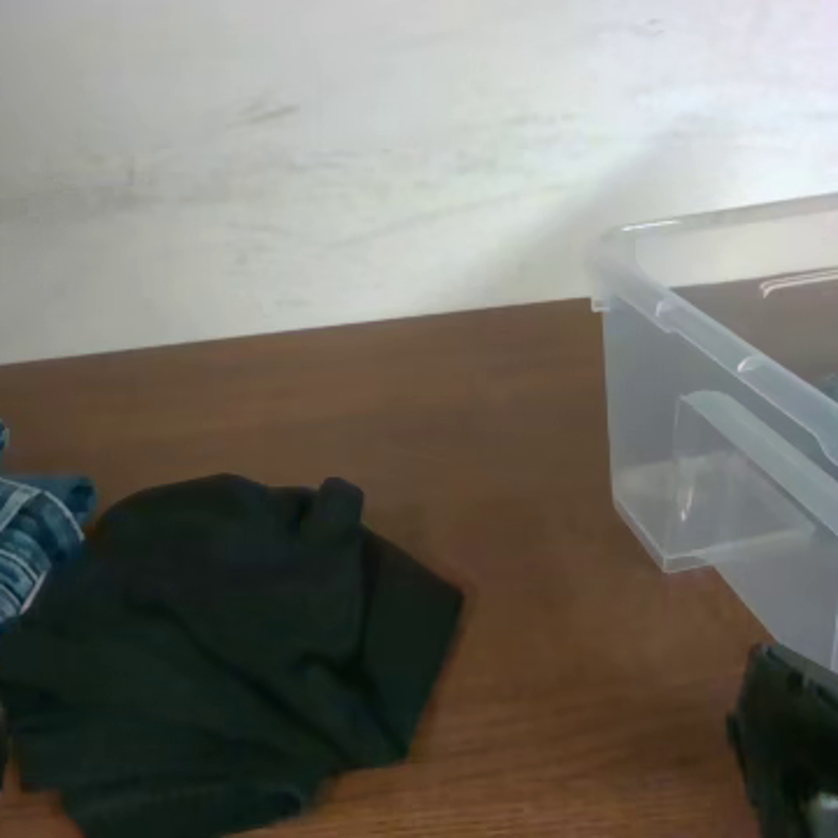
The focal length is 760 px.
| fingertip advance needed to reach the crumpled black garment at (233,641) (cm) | 15.6 |
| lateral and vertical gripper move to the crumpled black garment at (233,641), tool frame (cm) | 5.5 left, 13.5 down |
